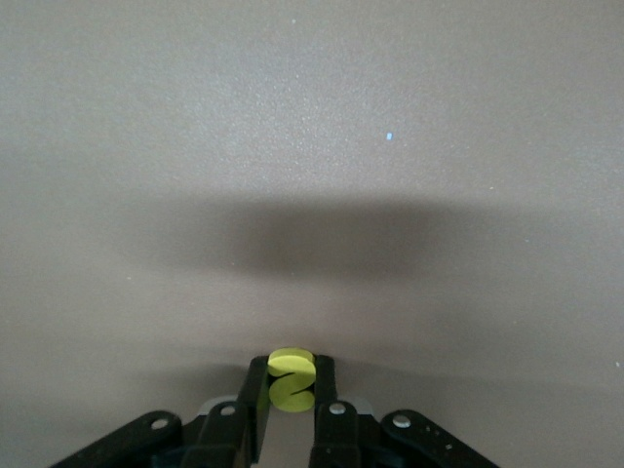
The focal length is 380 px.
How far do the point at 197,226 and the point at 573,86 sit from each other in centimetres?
15.1

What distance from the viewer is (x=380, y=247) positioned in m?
0.15

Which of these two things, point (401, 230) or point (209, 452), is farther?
point (401, 230)

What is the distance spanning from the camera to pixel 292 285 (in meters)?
0.15

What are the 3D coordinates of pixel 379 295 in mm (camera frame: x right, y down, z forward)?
(26, 23, 151)

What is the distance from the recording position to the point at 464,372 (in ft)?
0.51

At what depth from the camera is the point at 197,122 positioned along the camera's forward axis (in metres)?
0.14

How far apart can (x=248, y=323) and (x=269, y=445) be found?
0.06m

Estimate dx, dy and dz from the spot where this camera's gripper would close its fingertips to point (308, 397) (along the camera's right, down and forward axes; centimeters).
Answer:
(0.8, 0.2, -1.2)

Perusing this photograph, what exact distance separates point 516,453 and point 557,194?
0.11m

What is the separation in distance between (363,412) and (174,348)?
3.20 inches

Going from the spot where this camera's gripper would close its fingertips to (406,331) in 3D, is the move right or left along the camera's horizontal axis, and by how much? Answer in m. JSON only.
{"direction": "right", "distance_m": 0.047}

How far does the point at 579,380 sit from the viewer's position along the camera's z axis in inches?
6.03

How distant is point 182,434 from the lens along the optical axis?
0.368 feet

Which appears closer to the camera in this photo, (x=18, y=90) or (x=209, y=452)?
(x=209, y=452)

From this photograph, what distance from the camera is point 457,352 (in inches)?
6.04

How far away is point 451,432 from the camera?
15.9 centimetres

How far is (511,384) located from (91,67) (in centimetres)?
20.8

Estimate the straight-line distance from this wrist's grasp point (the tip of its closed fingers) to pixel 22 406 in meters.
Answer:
0.12

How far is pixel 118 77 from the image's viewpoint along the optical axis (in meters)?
0.14

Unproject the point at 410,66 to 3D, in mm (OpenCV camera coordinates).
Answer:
(35, -63, 138)

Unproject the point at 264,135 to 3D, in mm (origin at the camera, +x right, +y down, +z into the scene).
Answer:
(-19, -39, 144)

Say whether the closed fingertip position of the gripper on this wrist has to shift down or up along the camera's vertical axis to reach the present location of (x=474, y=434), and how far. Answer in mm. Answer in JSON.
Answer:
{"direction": "down", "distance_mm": 21}

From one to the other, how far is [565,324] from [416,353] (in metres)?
0.06
